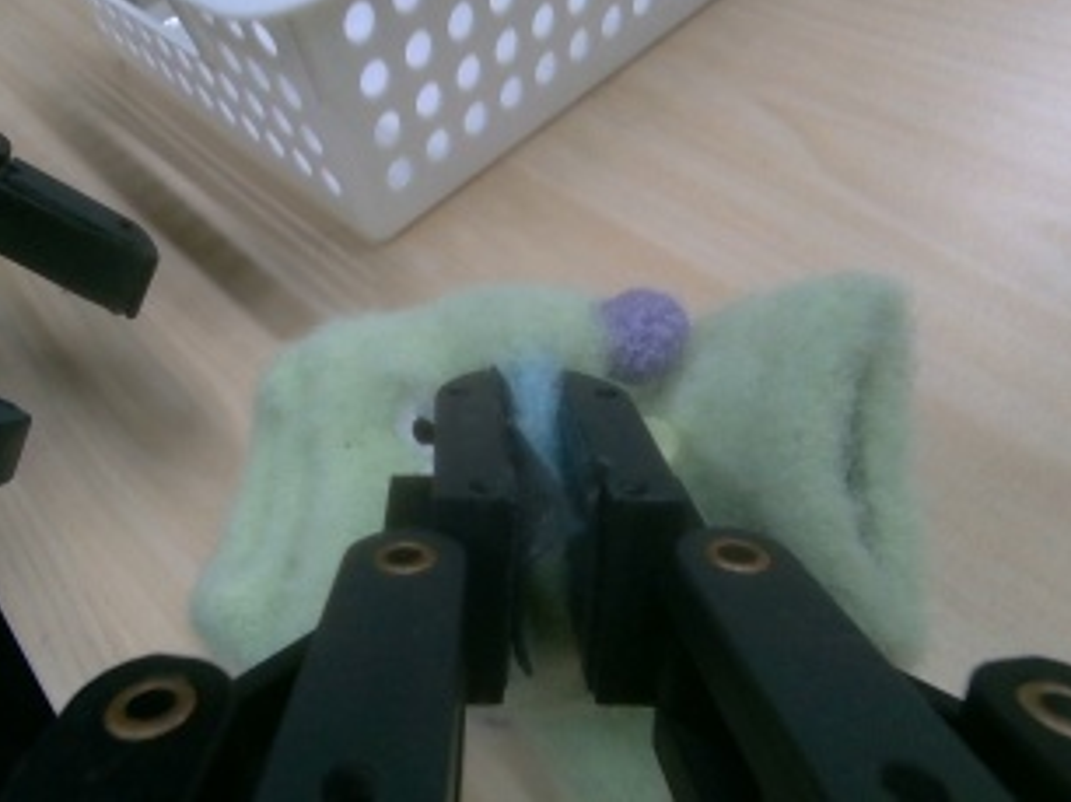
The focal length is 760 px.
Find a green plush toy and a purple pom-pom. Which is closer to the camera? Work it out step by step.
Green plush toy: pixel (768, 383), depth ≈ 12.6 cm
Purple pom-pom: pixel (649, 323), depth ≈ 15.0 cm
Comparison: 12.6 < 15.0
Answer: green plush toy
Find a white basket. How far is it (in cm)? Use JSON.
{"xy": [376, 71], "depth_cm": 19.0}
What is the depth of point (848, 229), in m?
0.207
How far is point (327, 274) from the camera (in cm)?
23.2
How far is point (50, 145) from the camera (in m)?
0.302
